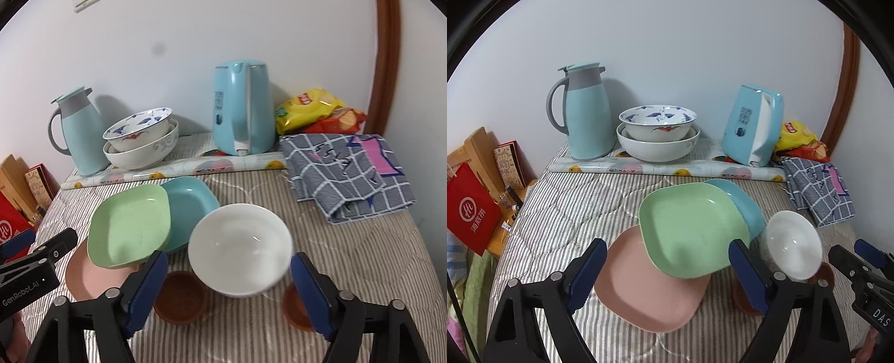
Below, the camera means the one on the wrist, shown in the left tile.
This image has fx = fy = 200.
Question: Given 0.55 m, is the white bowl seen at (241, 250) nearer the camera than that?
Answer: yep

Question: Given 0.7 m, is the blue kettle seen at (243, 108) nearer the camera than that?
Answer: yep

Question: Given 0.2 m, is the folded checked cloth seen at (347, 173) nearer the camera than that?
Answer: nope

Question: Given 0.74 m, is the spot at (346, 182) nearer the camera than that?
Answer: yep

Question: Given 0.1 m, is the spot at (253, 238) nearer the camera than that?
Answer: nope

